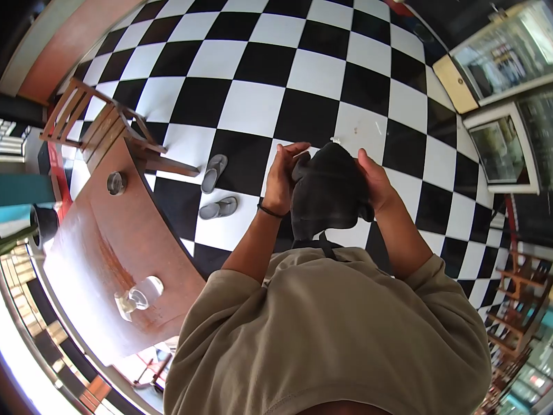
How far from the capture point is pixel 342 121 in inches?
53.45

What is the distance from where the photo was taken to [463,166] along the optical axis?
1.40 metres

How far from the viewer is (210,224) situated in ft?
4.53

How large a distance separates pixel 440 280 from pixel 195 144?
1494 mm

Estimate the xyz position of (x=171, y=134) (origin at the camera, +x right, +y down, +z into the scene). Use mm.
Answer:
(-784, -535, 1372)

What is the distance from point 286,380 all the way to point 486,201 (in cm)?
261.5

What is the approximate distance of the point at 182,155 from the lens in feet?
4.49

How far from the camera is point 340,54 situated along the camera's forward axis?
1297 millimetres

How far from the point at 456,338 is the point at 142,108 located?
6.558 ft

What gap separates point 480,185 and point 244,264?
7.908 feet

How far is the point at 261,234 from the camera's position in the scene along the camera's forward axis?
39.3 centimetres

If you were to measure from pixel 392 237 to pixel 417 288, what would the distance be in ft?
0.34

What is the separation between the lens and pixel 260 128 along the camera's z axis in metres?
1.35

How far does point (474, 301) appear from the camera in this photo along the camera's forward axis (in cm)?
147.4

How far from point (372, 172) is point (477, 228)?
7.478 ft

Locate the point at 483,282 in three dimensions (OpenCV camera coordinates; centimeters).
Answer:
(243.3, 91.5, 148.2)

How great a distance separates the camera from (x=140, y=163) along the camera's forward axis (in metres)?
0.64

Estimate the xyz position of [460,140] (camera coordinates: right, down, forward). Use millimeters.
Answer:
(1718, -641, 1374)
